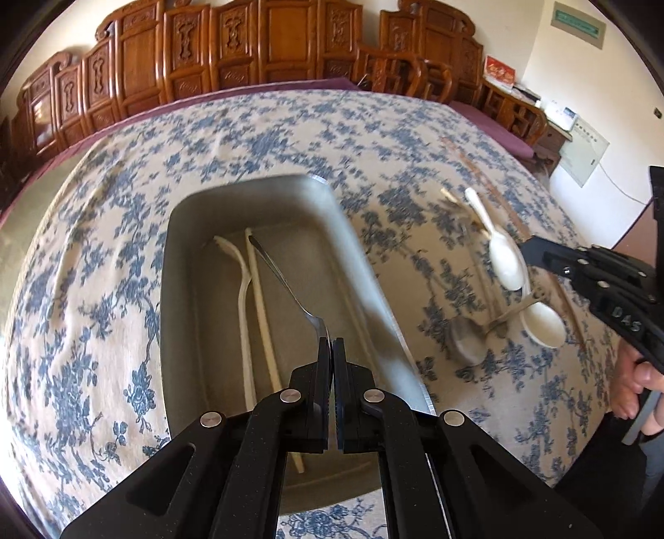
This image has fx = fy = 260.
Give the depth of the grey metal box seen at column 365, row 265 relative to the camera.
5.9 inches.
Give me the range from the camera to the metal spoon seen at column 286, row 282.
7.6 inches.
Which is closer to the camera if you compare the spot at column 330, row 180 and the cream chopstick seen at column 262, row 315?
The cream chopstick seen at column 262, row 315.
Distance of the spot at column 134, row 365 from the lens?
5.6 inches.
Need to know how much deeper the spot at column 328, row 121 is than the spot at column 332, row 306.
7.4 inches.
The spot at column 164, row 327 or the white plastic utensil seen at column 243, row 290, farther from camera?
The white plastic utensil seen at column 243, row 290.
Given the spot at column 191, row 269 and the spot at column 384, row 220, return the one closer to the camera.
The spot at column 191, row 269.
